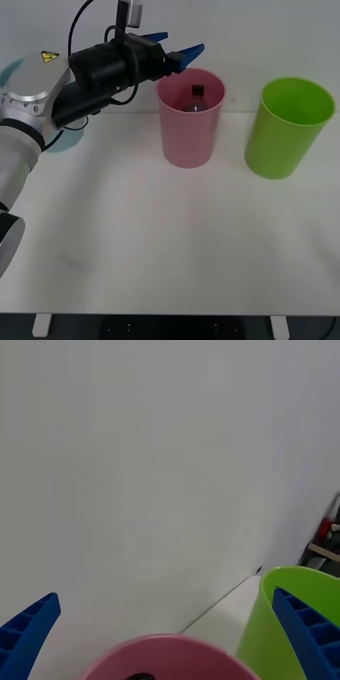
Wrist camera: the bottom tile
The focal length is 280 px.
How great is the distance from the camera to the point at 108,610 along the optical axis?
1.066 ft

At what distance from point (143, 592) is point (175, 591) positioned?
0.276ft

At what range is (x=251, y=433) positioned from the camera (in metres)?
0.416

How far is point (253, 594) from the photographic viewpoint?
68.2cm

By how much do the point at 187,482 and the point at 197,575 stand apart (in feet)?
0.658

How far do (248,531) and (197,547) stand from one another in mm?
184

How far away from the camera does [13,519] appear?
19.7cm

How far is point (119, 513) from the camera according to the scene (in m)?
0.274

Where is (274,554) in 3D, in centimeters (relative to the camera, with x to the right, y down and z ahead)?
(30.7, 13.1, 81.8)

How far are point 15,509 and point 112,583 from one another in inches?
5.79

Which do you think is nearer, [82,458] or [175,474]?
[82,458]

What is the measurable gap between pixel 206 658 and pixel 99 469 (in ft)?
0.645

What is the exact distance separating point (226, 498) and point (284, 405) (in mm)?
186

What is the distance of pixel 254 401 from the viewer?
0.384m

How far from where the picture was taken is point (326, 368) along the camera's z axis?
542 millimetres

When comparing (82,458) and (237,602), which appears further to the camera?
(237,602)

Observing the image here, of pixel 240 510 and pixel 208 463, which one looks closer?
pixel 208 463

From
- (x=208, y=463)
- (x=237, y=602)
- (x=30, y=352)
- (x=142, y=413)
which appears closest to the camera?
(x=30, y=352)

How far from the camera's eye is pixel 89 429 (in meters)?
0.215

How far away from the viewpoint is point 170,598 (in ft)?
1.420

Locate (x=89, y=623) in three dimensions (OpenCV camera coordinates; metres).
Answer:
(-0.091, 0.127, 0.308)

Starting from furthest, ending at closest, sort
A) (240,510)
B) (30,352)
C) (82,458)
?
(240,510)
(82,458)
(30,352)

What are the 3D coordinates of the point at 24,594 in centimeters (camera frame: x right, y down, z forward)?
(-12.2, 7.1, 22.9)
